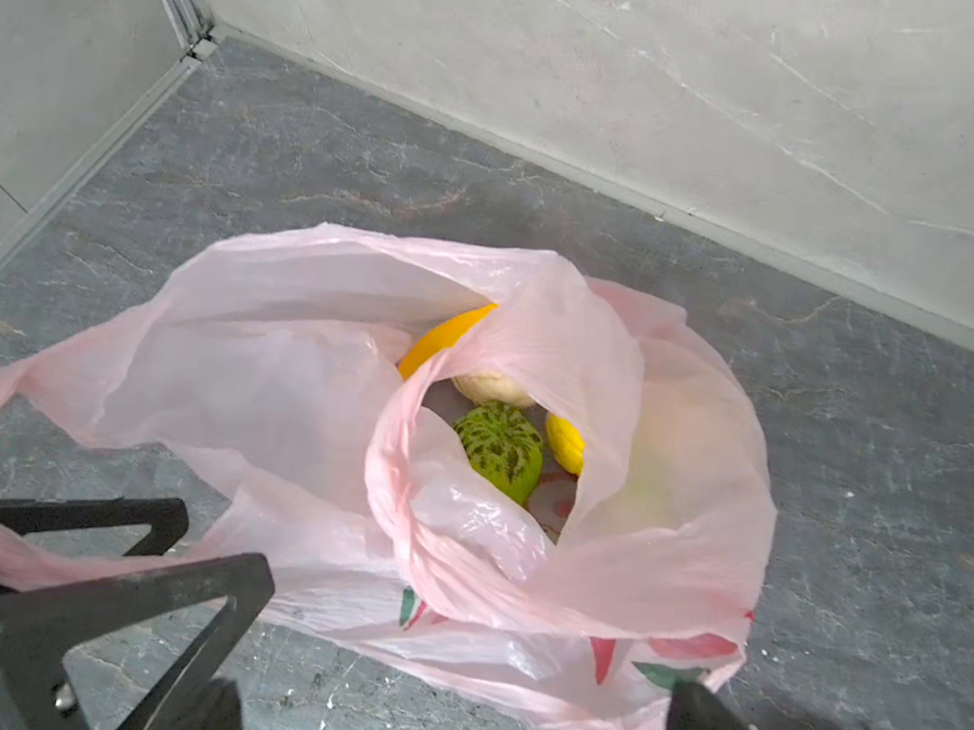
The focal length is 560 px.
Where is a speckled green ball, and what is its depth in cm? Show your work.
Pixel: (500, 439)
Edge pixels: (469, 412), (538, 480)
Span in pixels = √((538 - 469)² + (480 - 412)²) = 97 px
Real span ≈ 6.4 cm
Distance = focal length · real span / span in pixels = 560 · 6.4 / 97 = 36.9 cm
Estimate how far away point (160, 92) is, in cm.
61.7
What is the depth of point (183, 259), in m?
0.520
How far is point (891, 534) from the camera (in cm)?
40.9
